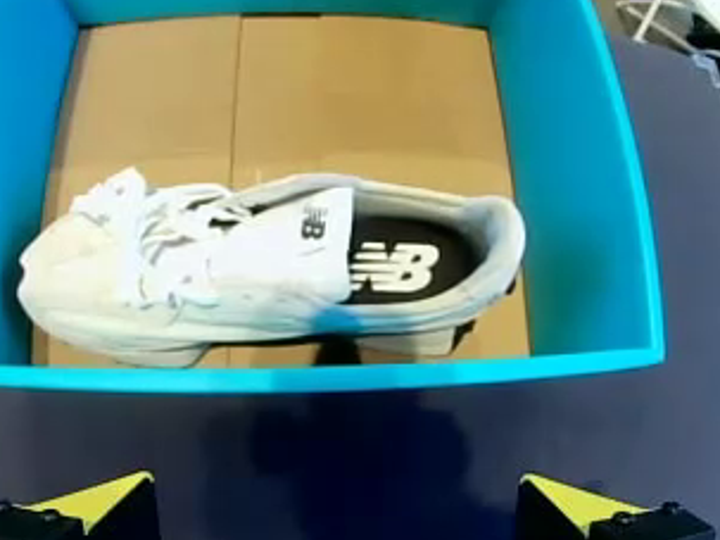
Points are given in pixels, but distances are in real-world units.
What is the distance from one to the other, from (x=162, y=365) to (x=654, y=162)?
17.42 inches

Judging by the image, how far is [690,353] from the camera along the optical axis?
0.371 meters

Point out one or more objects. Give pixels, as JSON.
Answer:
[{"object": "box", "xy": [283, 365]}]

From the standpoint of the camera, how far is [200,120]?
1.128ft

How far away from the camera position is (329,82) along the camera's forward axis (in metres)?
0.365

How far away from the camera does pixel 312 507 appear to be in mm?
303

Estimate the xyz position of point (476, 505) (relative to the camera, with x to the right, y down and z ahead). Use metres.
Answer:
(0.083, 0.164, 0.318)

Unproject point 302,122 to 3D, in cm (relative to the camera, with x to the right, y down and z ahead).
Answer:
(-4.1, -10.8, 35.5)

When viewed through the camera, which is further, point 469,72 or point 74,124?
point 469,72

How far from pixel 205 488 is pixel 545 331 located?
25.1 cm

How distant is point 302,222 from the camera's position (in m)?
0.221

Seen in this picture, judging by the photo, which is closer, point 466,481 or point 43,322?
point 43,322

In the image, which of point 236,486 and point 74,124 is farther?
point 74,124

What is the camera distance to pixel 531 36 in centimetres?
32.4

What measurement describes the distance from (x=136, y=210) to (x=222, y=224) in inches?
1.85

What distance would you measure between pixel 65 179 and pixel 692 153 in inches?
22.30

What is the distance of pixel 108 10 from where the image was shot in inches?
13.10

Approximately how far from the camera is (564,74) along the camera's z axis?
0.945ft
